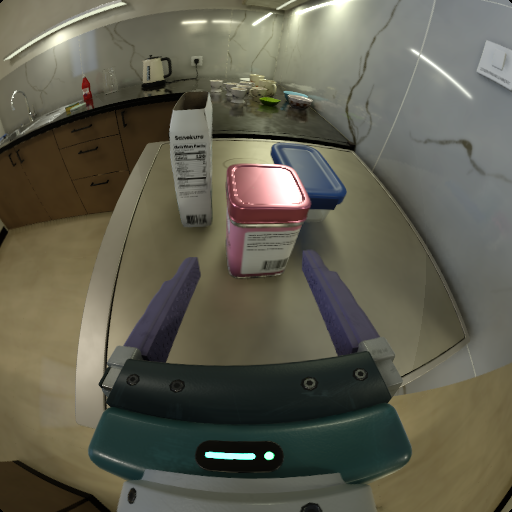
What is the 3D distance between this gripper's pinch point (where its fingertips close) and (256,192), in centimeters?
6.8

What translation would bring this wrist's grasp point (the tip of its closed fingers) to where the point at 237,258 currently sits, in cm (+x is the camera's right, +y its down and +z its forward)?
(-1.6, -0.3, 6.7)

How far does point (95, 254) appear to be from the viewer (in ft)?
3.954

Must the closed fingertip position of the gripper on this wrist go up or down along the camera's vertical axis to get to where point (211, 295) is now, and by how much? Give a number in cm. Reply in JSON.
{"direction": "down", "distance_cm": 4.1}

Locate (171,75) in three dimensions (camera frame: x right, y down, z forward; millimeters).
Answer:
(-649, -1386, 1168)

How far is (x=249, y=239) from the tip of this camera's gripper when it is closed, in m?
0.047

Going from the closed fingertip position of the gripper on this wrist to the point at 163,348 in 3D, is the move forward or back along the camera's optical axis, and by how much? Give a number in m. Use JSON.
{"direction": "back", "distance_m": 0.078}

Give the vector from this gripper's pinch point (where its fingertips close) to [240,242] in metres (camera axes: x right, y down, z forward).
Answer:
(-0.011, -0.019, 0.045)

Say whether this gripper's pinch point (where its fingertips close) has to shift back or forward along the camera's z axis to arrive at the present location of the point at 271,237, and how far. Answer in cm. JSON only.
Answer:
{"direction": "forward", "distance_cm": 4.4}

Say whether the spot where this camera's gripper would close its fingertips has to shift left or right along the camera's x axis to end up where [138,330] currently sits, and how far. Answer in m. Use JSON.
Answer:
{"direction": "left", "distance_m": 0.050}

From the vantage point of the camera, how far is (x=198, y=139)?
20.3 centimetres

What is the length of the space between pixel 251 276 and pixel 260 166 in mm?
131

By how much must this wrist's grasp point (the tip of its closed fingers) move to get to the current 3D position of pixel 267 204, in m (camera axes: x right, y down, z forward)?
(0.014, -0.050, 0.013)

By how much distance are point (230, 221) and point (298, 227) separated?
0.217 feet

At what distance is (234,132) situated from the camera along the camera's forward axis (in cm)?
53.8

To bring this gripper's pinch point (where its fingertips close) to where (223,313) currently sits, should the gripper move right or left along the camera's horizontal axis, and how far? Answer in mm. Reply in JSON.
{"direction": "left", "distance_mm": 33}

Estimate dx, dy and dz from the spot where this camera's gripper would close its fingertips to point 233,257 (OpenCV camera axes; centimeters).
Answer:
(-2.0, -0.4, 6.8)

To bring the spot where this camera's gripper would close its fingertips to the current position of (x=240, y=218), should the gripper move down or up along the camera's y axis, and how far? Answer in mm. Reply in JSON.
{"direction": "up", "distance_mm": 38}

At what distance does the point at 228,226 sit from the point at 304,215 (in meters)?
0.078

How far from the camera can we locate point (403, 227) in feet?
1.250
